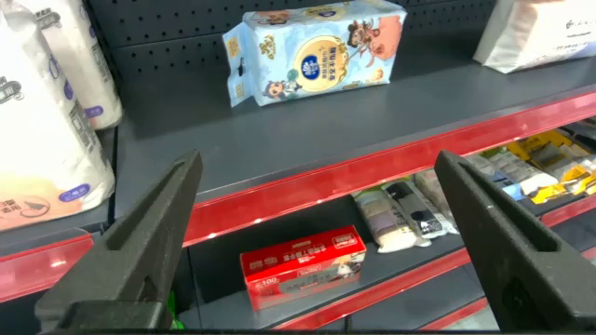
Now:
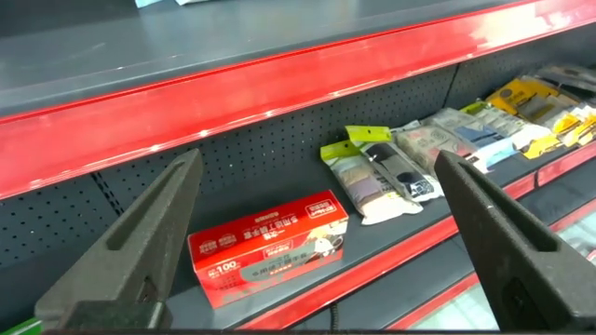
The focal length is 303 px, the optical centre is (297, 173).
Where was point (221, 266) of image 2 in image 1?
[265, 280]
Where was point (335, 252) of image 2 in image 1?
[353, 275]
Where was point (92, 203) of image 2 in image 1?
hidden
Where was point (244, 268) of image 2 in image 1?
[281, 283]
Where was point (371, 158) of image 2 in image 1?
[390, 195]
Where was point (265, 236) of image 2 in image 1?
[300, 260]
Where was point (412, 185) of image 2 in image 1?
[422, 223]
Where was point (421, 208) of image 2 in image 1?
[430, 243]
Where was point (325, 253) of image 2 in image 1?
[345, 275]
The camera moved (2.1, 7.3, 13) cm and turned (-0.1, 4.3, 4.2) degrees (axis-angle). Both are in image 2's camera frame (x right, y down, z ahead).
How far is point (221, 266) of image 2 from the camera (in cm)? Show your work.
Same point in image 1: (265, 280)
Lens distortion: small
With the camera's turn undone = (265, 280) rotated by (0.1, -4.3, -4.2) degrees = (250, 283)
Disparity in x = 250 - 221 = 29 px
Pixels from centre = 250 - 297 = -47 px
Depth = (focal length × move right - pixels from centre × move ahead) / disparity = (303 × 2.1 - (-47) × 13) / 29 = (636.3 - (-611)) / 29 = 1247.3 / 29 = 43.0 cm
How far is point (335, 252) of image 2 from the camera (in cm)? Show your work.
Same point in image 1: (353, 275)
Lens distortion: small
With the camera's turn undone = (353, 275) rotated by (0.1, -4.3, -4.2) degrees = (337, 270)
Disparity in y = 270 - 252 = 18 px
Pixels from centre = 270 - 173 = 97 px
Depth = (focal length × move down - pixels from centre × move ahead) / disparity = (303 × 7.3 - 97 × 13) / 18 = (2211.9 - 1261) / 18 = 950.9 / 18 = 52.8 cm
